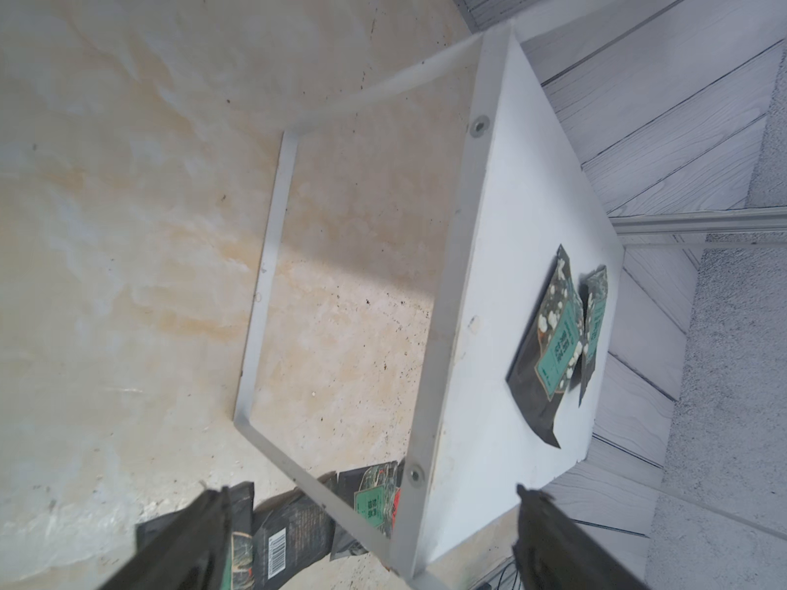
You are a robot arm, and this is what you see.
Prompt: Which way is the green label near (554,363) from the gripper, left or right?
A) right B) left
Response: A

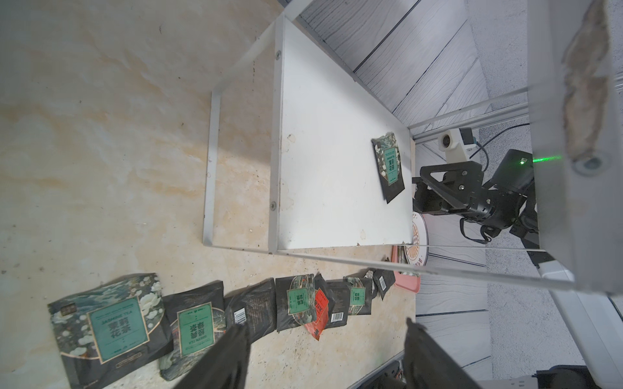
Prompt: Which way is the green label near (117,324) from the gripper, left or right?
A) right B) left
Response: B

